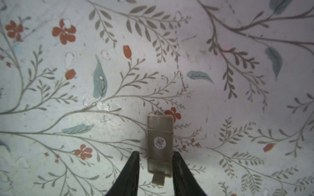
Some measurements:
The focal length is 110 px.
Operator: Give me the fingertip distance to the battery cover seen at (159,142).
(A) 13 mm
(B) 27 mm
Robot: (A) 13 mm
